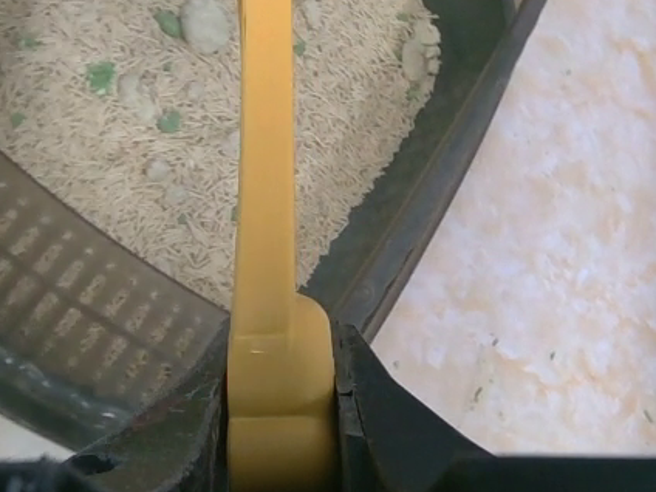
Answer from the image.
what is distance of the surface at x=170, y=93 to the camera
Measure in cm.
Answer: 33.1 cm
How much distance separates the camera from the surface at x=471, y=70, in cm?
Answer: 38.9 cm
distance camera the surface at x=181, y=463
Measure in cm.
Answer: 7.6 cm
